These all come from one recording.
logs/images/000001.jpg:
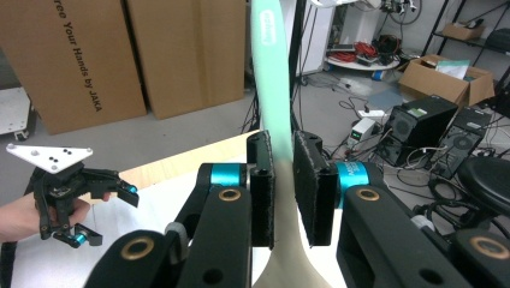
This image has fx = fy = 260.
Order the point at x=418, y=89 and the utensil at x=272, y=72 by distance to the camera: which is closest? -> The utensil at x=272, y=72.
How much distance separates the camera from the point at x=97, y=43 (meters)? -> 1.57 m.
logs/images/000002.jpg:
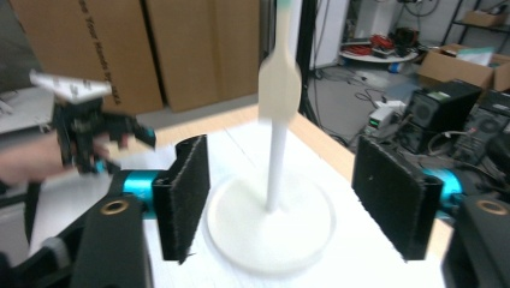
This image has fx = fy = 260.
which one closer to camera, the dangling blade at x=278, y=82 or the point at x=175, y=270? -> The dangling blade at x=278, y=82.
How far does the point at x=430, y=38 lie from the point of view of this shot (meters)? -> 2.85 m.
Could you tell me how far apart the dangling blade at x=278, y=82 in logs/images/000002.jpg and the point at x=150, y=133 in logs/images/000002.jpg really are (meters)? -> 0.25 m.
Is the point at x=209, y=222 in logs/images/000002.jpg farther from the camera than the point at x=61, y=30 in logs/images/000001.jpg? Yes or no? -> No.
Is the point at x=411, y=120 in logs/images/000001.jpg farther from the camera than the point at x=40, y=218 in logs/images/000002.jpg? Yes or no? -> Yes.
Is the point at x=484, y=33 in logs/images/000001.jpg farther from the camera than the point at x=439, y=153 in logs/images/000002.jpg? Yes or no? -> Yes.
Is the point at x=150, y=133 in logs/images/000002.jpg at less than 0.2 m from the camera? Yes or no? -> No.
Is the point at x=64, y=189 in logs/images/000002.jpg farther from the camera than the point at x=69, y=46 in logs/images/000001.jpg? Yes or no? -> No.
